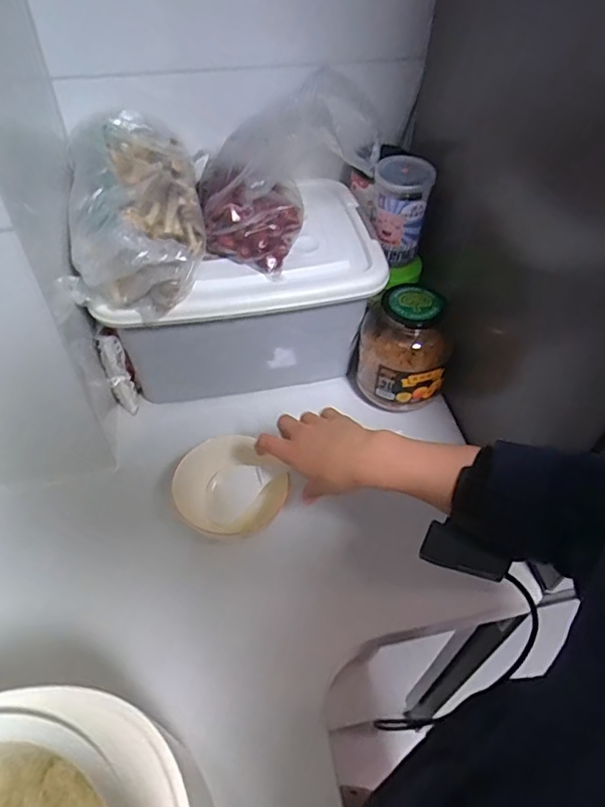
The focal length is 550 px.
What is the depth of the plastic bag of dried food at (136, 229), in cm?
65.3
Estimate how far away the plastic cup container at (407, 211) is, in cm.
76.3
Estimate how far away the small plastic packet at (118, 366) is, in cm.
74.1
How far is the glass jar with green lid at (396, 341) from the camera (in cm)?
76.4
